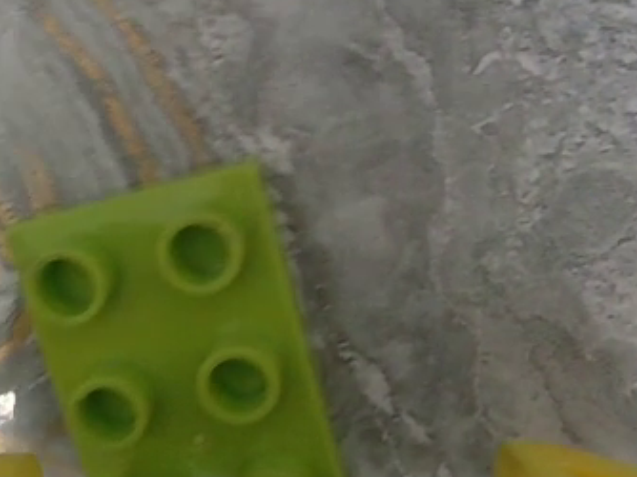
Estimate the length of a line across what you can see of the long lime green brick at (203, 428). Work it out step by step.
Physical span ≈ 3.1 cm
Endpoints: (83, 463), (321, 395)
Span in pixels = √((321 − 83)² + (463 − 395)²) = 248 px
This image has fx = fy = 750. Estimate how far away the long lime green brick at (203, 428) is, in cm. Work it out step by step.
Depth = focal length × physical span / span in pixels = 750 × 3.1 / 248 = 9.4 cm
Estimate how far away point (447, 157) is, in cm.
9.3
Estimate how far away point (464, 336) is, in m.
0.097
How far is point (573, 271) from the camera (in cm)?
9.4
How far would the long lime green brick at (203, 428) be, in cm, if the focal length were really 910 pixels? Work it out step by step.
Depth = focal length × physical span / span in pixels = 910 × 3.1 / 248 = 11.4 cm
